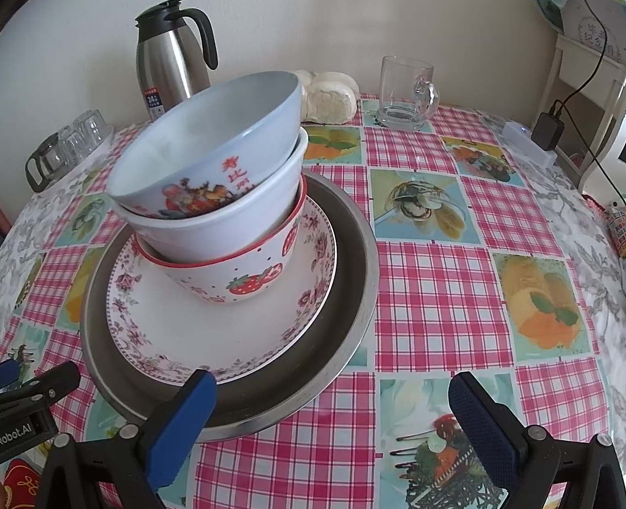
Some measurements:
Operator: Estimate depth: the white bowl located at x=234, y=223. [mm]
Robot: 118
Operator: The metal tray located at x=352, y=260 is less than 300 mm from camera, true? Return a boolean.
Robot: true
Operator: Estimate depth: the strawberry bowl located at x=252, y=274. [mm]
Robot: 156
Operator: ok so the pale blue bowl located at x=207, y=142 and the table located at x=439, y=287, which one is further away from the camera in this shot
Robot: table
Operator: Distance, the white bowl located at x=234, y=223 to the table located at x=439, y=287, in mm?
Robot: 185
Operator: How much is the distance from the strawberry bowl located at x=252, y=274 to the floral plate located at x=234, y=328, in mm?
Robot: 47
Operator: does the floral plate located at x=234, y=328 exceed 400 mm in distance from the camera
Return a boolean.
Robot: false
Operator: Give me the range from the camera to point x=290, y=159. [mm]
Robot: 131
